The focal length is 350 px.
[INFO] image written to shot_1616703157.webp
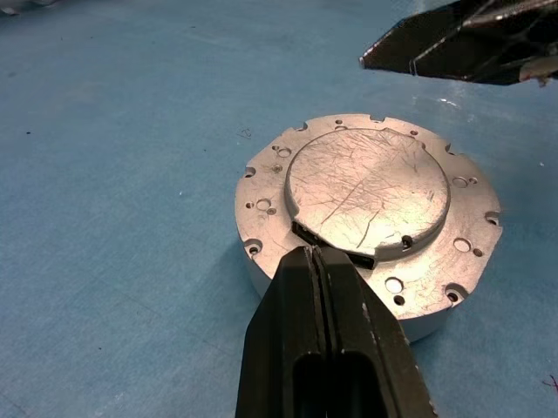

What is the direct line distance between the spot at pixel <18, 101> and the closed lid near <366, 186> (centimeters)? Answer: 27.0 centimetres.
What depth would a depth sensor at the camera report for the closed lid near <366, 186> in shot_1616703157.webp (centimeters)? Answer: 12.0 centimetres.
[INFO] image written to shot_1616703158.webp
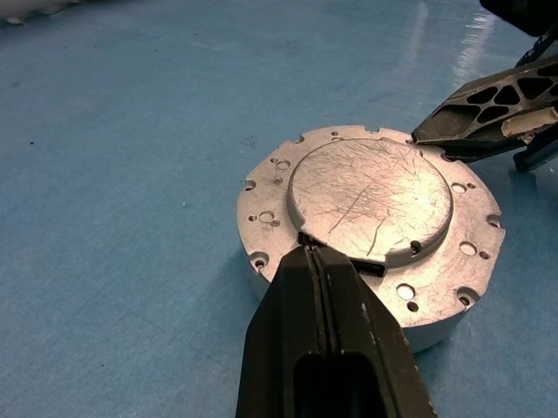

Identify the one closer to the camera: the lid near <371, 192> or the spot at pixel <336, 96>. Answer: The lid near <371, 192>.
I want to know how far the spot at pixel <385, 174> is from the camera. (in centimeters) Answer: 12.4 centimetres.
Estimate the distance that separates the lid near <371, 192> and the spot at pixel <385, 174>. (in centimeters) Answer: 1.1 centimetres.
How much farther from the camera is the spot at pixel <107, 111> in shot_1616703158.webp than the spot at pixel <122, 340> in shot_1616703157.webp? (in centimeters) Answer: 12.1 centimetres.
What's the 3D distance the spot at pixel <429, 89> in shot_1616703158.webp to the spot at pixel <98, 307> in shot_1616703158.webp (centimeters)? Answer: 28.2 centimetres.
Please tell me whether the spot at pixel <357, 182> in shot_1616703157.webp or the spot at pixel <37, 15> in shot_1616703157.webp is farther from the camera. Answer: The spot at pixel <37, 15> in shot_1616703157.webp.
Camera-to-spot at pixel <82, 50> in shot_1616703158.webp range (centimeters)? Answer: 33.8 centimetres.
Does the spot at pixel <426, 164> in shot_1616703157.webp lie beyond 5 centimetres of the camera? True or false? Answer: True.
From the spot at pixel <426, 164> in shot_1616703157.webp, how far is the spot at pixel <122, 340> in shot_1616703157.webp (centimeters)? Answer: 13.5 centimetres.
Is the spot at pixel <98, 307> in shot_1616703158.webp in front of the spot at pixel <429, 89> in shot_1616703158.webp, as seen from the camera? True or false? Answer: True.
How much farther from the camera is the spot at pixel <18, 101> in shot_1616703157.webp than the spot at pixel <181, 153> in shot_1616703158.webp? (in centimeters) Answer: 3.4 centimetres.
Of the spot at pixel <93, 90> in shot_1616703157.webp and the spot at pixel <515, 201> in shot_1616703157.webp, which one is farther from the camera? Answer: The spot at pixel <93, 90> in shot_1616703157.webp.
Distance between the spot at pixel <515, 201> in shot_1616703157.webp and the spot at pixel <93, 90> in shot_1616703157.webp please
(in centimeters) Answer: 29.8 centimetres.
